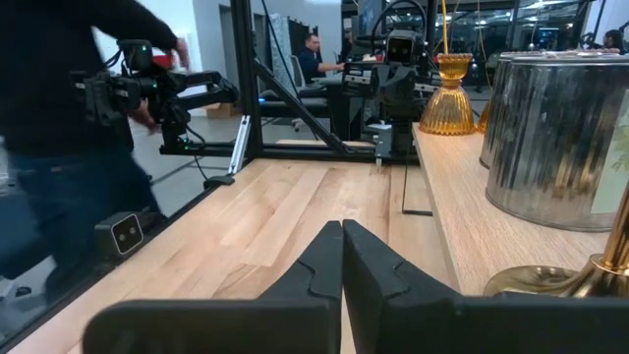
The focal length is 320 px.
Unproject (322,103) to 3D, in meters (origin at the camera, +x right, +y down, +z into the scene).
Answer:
(0.041, -0.293, 1.252)

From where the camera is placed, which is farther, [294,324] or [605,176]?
[605,176]

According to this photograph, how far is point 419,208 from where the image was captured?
1.713 ft

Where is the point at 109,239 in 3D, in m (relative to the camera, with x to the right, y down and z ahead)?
(-0.255, 0.077, 0.398)

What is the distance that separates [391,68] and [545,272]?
0.45 meters

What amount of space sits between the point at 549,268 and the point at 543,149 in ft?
0.23

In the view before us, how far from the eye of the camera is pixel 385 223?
48.6 centimetres

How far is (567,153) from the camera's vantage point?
17.4 cm

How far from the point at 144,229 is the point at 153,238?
18 mm

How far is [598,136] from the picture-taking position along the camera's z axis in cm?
16.6

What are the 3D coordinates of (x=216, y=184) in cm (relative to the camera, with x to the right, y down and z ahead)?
(-19.8, 1.2, 65.9)

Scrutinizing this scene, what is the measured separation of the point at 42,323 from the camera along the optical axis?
324 millimetres

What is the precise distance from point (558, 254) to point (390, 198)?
40.6 centimetres

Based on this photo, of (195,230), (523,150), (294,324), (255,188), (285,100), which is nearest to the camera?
(294,324)

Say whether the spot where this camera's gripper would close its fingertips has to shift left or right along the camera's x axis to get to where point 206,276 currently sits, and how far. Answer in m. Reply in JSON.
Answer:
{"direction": "left", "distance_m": 0.138}

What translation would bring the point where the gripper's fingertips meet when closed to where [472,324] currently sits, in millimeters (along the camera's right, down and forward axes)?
(7, -2, -74)

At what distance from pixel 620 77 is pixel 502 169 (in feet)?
0.24

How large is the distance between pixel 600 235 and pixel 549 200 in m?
0.03

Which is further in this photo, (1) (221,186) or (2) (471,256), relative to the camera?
(1) (221,186)

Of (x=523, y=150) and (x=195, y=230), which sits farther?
(x=195, y=230)

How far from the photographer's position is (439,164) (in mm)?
292

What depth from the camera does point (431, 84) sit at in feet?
1.74

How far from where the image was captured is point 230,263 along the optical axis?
406 mm

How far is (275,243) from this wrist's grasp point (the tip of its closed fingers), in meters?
0.35

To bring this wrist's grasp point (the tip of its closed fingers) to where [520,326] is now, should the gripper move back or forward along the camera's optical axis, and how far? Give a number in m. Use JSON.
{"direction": "back", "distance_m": 0.074}

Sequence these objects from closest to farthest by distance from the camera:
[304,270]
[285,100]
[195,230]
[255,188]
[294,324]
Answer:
[294,324] < [304,270] < [195,230] < [255,188] < [285,100]

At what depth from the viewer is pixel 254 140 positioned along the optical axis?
0.79m
